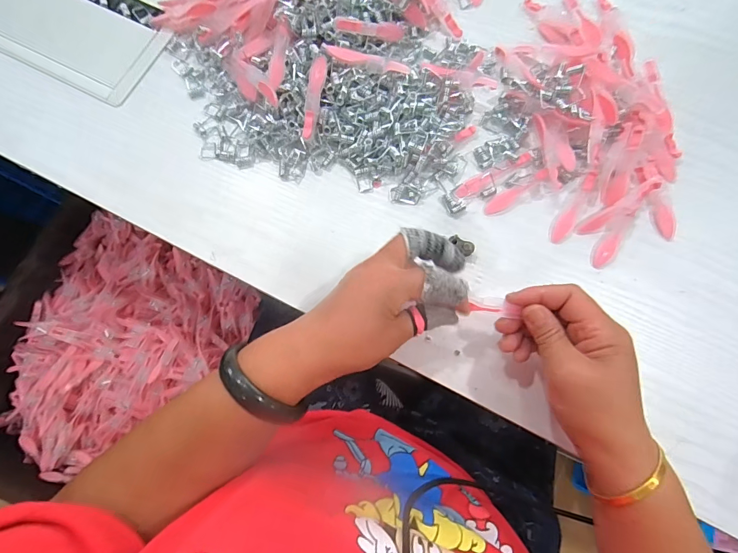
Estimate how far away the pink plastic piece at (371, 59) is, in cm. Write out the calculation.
Opposite edges: (324, 49), (410, 72)
Physical size ≈ 8.2 cm
Size in the image = sqrt((410 - 324)^2 + (72 - 49)^2) = 89 px
Focal length ≈ 380 px
Distance from the camera = focal length * physical size / size in the image = 380 * 8.2 / 89 = 35.0 cm
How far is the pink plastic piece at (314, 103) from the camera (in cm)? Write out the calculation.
Opposite edges: (321, 55), (305, 140)
Physical size ≈ 7.9 cm
Size in the image = sqrt((321 - 305)^2 + (140 - 55)^2) = 86 px
Distance from the camera = focal length * physical size / size in the image = 380 * 7.9 / 86 = 34.9 cm
